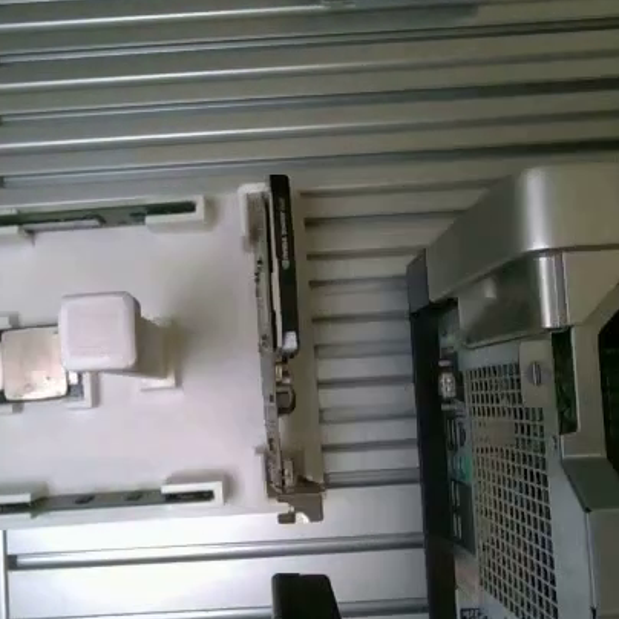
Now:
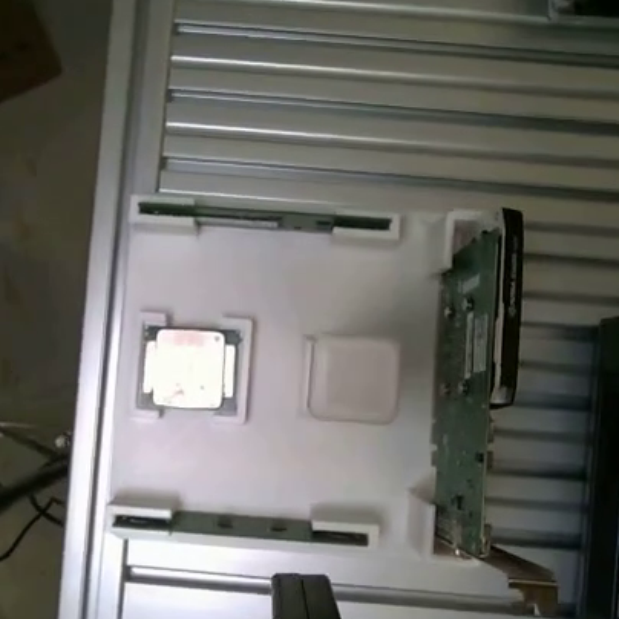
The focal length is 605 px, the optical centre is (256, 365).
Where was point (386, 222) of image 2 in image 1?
[191, 205]
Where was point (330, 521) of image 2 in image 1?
[180, 484]
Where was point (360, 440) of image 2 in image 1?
[204, 407]
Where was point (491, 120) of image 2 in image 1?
[288, 102]
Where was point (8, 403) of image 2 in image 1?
out of view
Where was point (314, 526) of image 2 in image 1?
[164, 489]
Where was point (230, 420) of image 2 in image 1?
[80, 405]
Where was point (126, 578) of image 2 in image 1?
[9, 567]
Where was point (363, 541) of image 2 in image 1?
[210, 497]
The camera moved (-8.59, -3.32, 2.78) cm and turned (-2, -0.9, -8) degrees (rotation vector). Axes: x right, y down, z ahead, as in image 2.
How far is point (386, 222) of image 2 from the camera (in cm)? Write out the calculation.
Match in image 1: (191, 205)
Lens distortion: small
Without the rotation = (191, 205) rotated by (2, 0.9, 8) degrees = (225, 176)
Shift in x = 225 - 386 = -161 px
Pixels from centre = 225 - 256 = -31 px
Depth = (focal length × move right - pixels from centre × move ahead) / shift = (605 × (-8.59) - (-31) × 2.78) / (-161) = (-5196.95 - (-86.18)) / (-161) = -5110.77 / (-161) = 31.7 cm
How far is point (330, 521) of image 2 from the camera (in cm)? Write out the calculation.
Match in image 1: (180, 484)
Lens distortion: small
Without the rotation = (180, 484) rotated by (2, 0.9, 8) degrees = (176, 451)
Shift in x = 176 - 330 = -154 px
Pixels from centre = 176 - 256 = -80 px
Depth = (focal length × move right - pixels from centre × move ahead) / shift = (605 × (-8.59) - (-80) × 2.78) / (-154) = (-5196.95 - (-222.4)) / (-154) = -4974.55 / (-154) = 32.3 cm
